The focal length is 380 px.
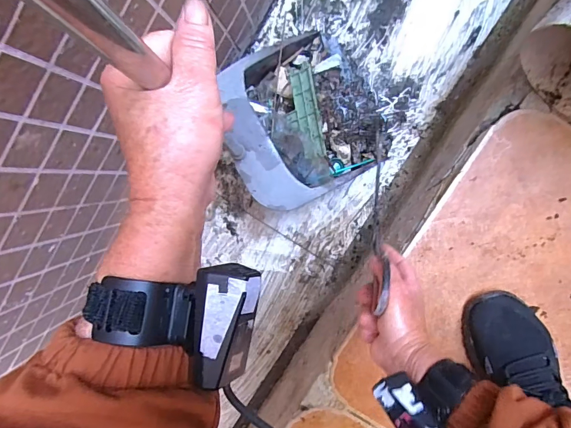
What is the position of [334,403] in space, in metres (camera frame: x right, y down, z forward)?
(0.073, 0.280, 0.551)

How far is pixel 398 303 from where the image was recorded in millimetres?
386

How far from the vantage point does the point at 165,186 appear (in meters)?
0.22

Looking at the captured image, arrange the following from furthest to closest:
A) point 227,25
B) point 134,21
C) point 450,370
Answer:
point 227,25 > point 134,21 > point 450,370

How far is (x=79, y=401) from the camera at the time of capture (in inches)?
7.36

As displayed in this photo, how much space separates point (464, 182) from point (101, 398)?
47.5 cm

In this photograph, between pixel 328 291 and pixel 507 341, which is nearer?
pixel 507 341

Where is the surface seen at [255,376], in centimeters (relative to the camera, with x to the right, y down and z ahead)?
(-6.0, 33.8, 78.8)

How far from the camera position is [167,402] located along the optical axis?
204mm

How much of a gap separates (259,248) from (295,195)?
0.593ft

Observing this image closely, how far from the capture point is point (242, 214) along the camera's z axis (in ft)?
2.50

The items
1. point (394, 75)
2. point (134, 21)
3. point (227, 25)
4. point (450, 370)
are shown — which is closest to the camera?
point (450, 370)

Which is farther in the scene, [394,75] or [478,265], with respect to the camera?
[394,75]

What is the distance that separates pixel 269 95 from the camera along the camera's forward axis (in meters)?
0.70

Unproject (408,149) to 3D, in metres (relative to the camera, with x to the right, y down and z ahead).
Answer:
(0.233, -0.121, 0.718)

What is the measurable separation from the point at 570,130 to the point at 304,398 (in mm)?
519

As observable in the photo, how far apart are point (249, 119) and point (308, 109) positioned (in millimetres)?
96

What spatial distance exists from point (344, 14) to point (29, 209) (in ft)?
1.95

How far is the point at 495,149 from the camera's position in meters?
0.50

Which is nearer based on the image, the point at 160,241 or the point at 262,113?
the point at 160,241

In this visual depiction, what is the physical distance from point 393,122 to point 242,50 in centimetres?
30.5

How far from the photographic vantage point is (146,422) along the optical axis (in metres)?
0.20

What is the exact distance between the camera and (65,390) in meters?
0.19
